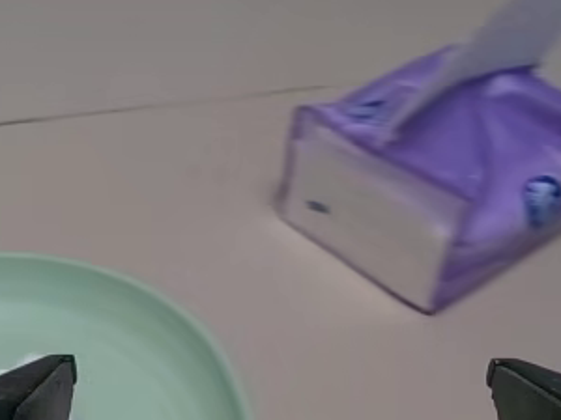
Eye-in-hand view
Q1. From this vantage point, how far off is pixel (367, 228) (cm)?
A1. 31.5cm

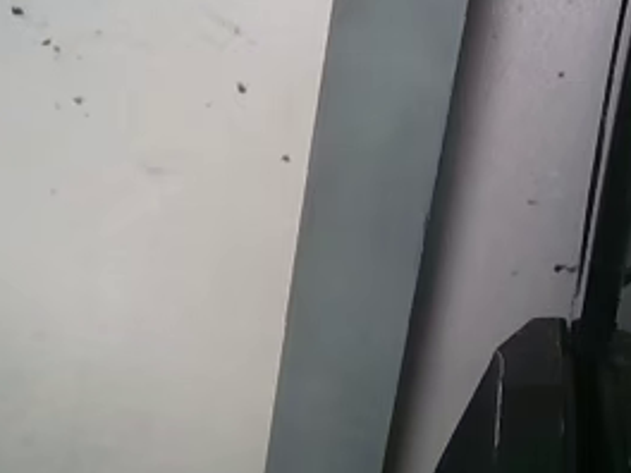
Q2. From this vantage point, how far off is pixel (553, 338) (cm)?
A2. 11.4cm

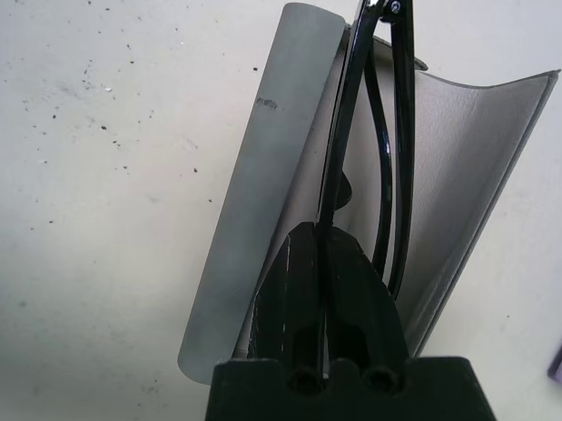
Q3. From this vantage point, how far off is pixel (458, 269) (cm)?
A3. 11.3cm

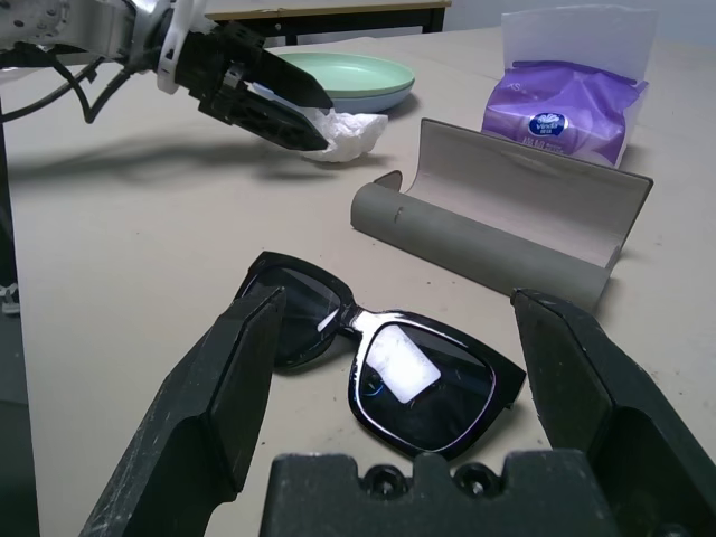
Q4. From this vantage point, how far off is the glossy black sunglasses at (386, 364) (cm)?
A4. 17.6cm

